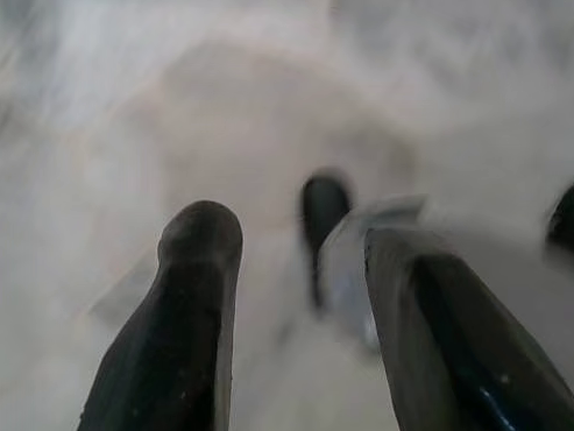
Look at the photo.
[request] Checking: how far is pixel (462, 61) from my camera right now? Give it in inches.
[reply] 23.6 in
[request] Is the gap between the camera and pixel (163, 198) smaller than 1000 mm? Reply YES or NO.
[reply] YES
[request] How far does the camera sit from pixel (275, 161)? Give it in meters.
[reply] 0.607 m
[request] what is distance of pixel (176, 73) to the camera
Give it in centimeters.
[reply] 59.3 cm
